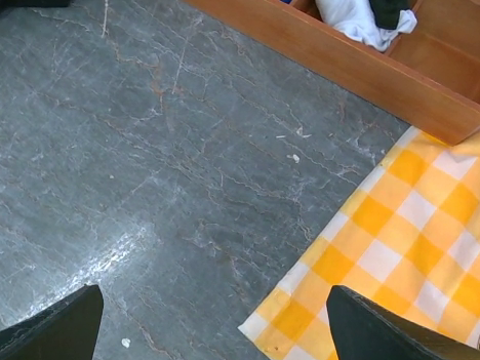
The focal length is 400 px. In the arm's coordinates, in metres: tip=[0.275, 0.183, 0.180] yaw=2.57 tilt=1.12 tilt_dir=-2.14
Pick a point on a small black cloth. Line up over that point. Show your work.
Small black cloth: at (384, 11)
Going straight down, the gripper lands at: (215, 322)
Offset right in the image ≈ 0.129 m
Offset up in the image ≈ 0.228 m
Image right, in the arm's axes = (cos(yaw), sin(yaw)) = (cos(2.57), sin(2.57)) = (-0.841, 0.541)
Image up, in the arm's axes = (-sin(yaw), cos(yaw)) = (-0.541, -0.841)
Move = offset right × image right + offset up × image up = 0.129 × (-0.841, 0.541) + 0.228 × (-0.541, -0.841) = (-0.232, -0.122) m
New position = tip + move = (0.275, 0.183) + (-0.232, -0.122) = (0.043, 0.061) m
Length of the move = √((-0.232)² + (-0.122)²) = 0.262 m
Lined up to begin with (within 0.02 m)? 0.262 ≥ 0.02, so no
